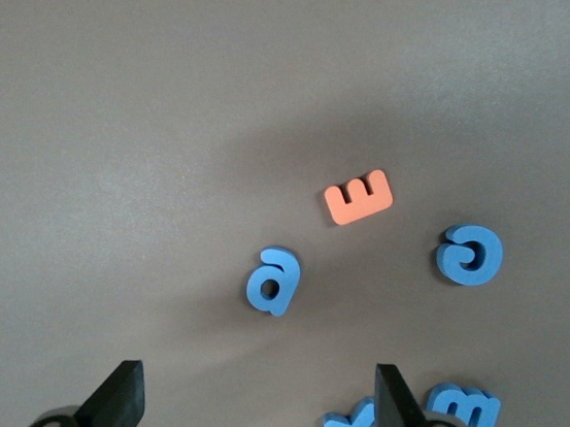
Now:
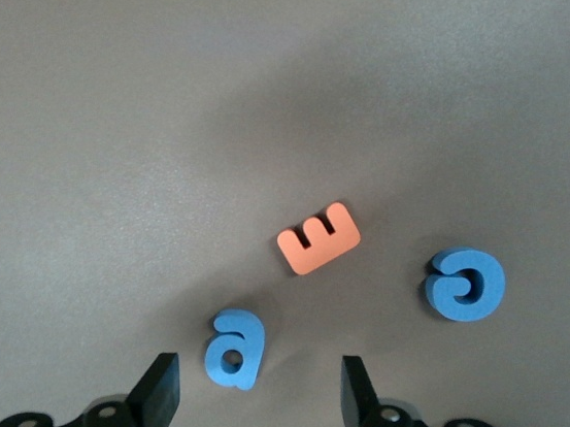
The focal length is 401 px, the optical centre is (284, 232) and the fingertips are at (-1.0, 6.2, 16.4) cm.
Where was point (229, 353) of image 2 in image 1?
[268, 282]
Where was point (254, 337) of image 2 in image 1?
[291, 271]
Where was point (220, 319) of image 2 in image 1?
[266, 252]
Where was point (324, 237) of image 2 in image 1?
[363, 196]
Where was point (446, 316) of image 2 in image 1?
[451, 278]
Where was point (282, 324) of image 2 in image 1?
[316, 265]
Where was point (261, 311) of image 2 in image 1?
[300, 251]
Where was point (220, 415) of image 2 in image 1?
[252, 335]
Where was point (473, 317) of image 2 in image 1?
[473, 282]
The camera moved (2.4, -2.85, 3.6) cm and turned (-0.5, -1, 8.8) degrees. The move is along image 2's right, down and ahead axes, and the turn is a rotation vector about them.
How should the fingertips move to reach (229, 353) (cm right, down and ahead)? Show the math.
Same point in image 1: (268, 282)
Lens distortion: small
With the camera's turn undone = (268, 282) rotated by (0.5, 1, -8.8) degrees = (283, 280)
Parallax in y = 280 - 353 = -73 px
Pixels from centre = 280 - 232 = 48 px
Depth = (focal length * move down - pixels from centre * move ahead) / parallax = (401 * (-2.85) - 48 * 3.6) / (-73) = (-1142.85 - 172.8) / (-73) = -1315.65 / (-73) = 18.0 cm
Right of the camera = (x - centre x) * depth / focal length = (229 - 284) * 18.0 / 401 = -2.5 cm
Down from the camera = (y - centre y) * depth / focal length = (353 - 232) * 18.0 / 401 = 5.4 cm
Offset = (right, down, depth) - fingertips = (-2.5, 5.4, 18.0) - (-1.0, 6.2, 16.4) = (-1.5, -0.8, 1.6) cm
Would the fingertips close on that exact spot? no
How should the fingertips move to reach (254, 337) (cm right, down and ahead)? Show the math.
Same point in image 1: (291, 271)
Lens distortion: small
With the camera's turn undone = (291, 271) rotated by (0.5, 1, -8.8) degrees = (304, 265)
Parallax in y = 265 - 337 = -72 px
Pixels from centre = 265 - 232 = 33 px
Depth = (focal length * move down - pixels from centre * move ahead) / parallax = (401 * (-2.85) - 33 * 3.6) / (-72) = (-1142.85 - 118.8) / (-72) = -1261.65 / (-72) = 17.5 cm
Right of the camera = (x - centre x) * depth / focal length = (254 - 284) * 17.5 / 401 = -1.3 cm
Down from the camera = (y - centre y) * depth / focal length = (337 - 232) * 17.5 / 401 = 4.6 cm
Offset = (right, down, depth) - fingertips = (-1.3, 4.6, 17.5) - (-1.0, 6.2, 16.4) = (-0.3, -1.6, 1.1) cm
Would the fingertips close on that exact spot? maybe
